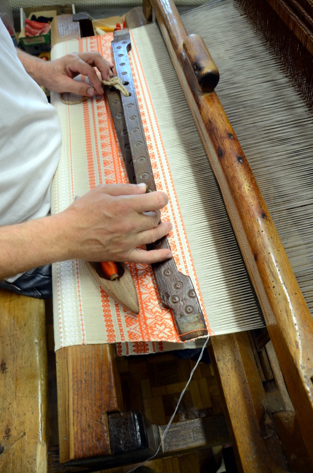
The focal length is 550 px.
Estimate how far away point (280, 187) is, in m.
0.90
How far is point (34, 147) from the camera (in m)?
0.95
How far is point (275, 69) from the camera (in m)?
1.05
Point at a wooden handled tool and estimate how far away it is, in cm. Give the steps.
Pixel: (115, 282)
Endpoints: (75, 197), (138, 313)
Size in the image = √((138 − 75)² + (313 − 197)²) = 132 px
True size ≈ 20.0 cm
Distance from the camera = focal length × true size ÷ size in the image = 550 × 20.0 ÷ 132 = 83.3 cm
